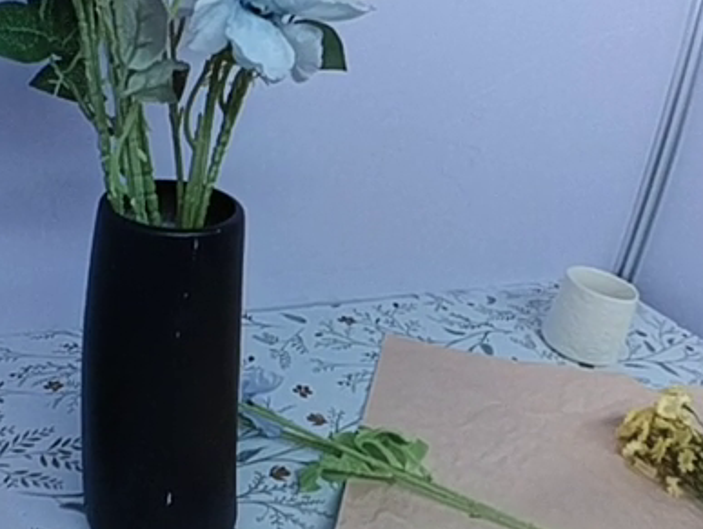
Operator: How far is pixel column 485, row 468 located from pixel column 553, row 9 in millimetres?
Robot: 525mm
Operator: depth from camera for pixel column 386, row 528
In millimetres, please.
Robot: 387mm
Operator: depth of pixel column 280, row 291
In millimetres, please.
Robot: 650mm
Operator: Give me the direct distance from pixel column 280, row 291 to pixel column 507, row 40. In millimetres, please.
Robot: 378mm
Operator: how about pixel column 531, row 171, is it farther than 2000mm from the camera
Robot: no
